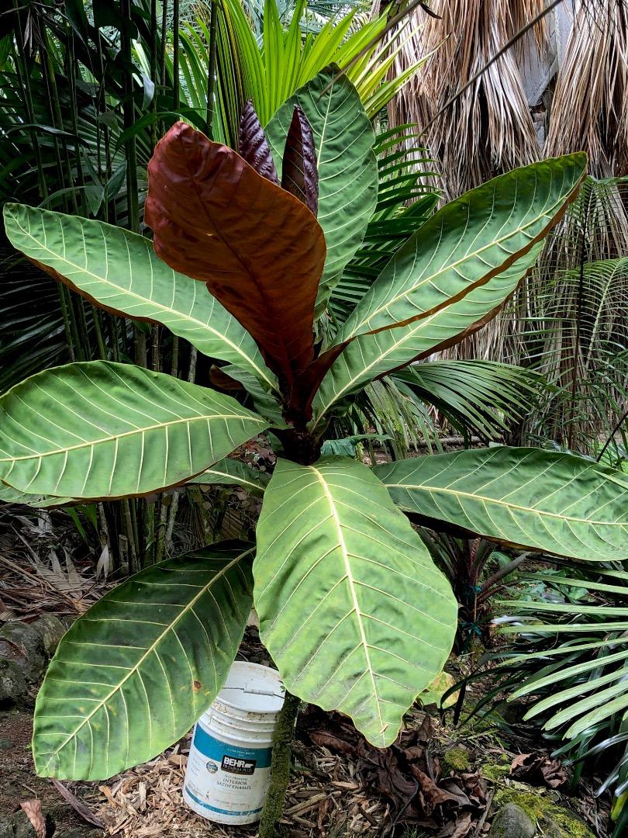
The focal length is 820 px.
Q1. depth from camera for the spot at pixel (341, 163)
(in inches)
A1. It's 91.6 inches away.

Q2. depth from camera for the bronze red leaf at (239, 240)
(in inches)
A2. It's 67.6 inches away.

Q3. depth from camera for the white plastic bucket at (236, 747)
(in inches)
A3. It's 93.4 inches away.

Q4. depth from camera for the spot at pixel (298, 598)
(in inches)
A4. It's 65.6 inches away.

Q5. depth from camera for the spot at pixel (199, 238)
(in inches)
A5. It's 67.5 inches away.

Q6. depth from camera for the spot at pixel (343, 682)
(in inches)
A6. It's 61.1 inches away.

